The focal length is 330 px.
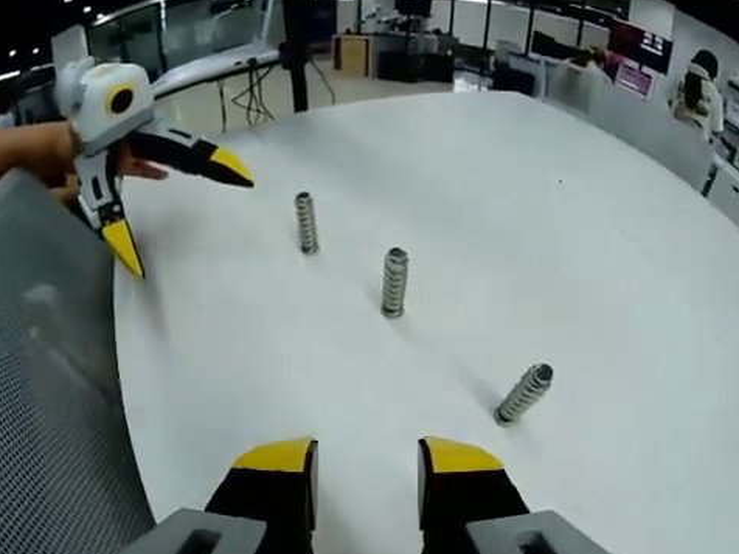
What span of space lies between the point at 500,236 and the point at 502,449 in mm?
219

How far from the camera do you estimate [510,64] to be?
3679 mm

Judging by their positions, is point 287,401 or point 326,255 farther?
point 326,255

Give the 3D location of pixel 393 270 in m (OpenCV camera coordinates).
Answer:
(0.016, -0.004, 0.217)

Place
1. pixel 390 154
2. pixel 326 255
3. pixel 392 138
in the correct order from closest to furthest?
1. pixel 326 255
2. pixel 390 154
3. pixel 392 138

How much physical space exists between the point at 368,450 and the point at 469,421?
0.213 feet

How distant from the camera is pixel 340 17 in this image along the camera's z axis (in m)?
4.333

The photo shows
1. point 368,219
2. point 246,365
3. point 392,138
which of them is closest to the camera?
point 246,365

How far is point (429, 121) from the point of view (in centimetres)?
60.0

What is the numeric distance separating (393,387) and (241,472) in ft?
0.448

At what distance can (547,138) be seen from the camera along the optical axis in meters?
0.596

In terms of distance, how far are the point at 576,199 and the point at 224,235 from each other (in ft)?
1.529

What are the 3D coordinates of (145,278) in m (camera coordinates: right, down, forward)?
(-0.225, -0.002, 0.277)

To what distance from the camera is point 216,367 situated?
8.24 inches

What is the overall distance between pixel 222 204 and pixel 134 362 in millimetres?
228

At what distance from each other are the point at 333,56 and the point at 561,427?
606.9cm

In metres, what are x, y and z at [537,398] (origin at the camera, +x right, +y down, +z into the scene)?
(0.092, 0.064, 0.153)

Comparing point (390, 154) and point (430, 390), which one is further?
point (390, 154)

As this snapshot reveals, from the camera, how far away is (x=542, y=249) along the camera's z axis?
311 mm

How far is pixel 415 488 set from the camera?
154mm

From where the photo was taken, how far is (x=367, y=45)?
4.249 meters

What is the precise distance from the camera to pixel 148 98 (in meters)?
0.218

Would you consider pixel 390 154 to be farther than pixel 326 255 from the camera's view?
Yes
